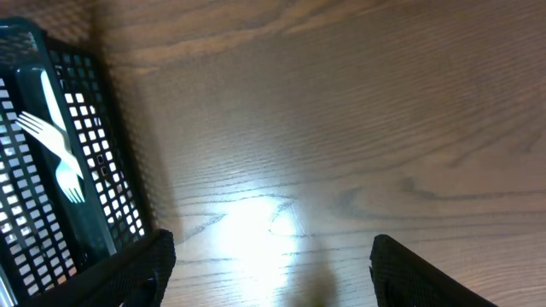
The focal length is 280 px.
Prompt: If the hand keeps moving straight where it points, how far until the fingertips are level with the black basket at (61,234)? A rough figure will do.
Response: Approximately 19 cm.

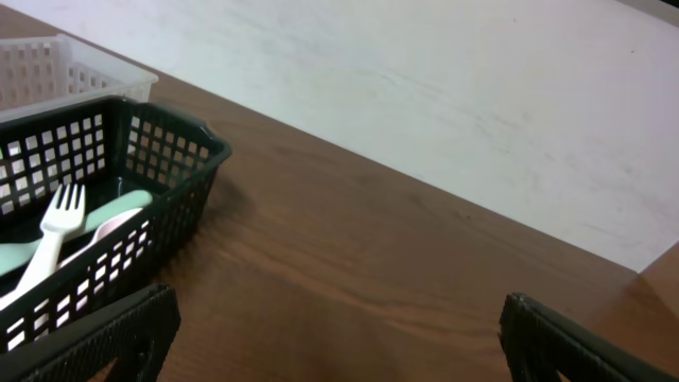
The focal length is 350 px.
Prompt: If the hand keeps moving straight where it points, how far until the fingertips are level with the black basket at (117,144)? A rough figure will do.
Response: Approximately 25 cm.

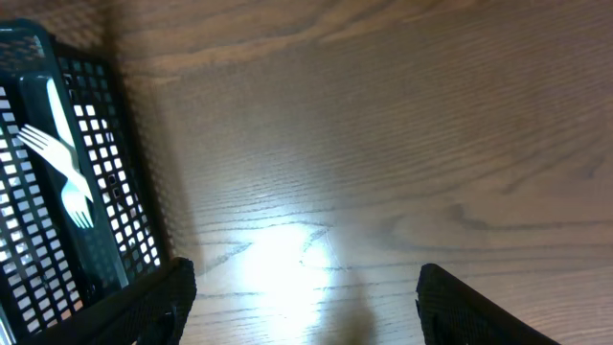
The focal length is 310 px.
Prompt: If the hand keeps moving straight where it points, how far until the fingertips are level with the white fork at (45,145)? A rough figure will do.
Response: Approximately 22 cm.

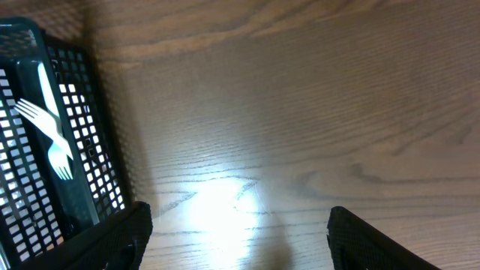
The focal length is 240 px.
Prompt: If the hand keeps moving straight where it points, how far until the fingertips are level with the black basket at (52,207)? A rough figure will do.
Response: Approximately 19 cm.

